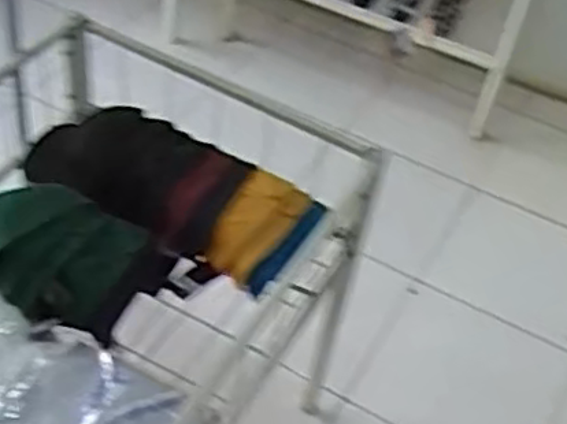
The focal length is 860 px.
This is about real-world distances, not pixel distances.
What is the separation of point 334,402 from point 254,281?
1.816 feet

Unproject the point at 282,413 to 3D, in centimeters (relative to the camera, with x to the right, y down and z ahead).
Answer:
(-0.2, 41.4, 175.2)

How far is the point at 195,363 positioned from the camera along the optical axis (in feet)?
4.176

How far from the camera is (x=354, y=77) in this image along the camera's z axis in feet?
8.504

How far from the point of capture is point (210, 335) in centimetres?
128.7

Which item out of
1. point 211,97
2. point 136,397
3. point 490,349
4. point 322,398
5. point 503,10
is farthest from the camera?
point 503,10

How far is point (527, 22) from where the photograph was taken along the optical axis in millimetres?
2336

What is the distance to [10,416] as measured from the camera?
110.7 cm

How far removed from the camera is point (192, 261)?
1.344 metres

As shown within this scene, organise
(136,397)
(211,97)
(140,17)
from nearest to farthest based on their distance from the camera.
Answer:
1. (136,397)
2. (211,97)
3. (140,17)

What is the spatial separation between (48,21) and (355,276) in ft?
4.420

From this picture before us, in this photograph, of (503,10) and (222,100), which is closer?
(222,100)

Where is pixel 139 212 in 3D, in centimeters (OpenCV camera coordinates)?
(-23.1, 0.1, 136.5)

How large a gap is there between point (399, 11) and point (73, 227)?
1.406 m

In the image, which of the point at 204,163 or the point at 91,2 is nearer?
the point at 204,163

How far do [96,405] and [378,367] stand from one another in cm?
94.7

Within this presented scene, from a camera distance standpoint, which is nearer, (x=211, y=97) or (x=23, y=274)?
(x=23, y=274)

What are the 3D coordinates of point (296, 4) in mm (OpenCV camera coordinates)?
(37, -599, 2492)

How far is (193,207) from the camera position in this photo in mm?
1354

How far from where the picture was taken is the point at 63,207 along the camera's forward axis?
1.272 m

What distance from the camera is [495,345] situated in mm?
1968

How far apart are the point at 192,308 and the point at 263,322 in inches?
5.58

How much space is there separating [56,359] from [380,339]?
975mm
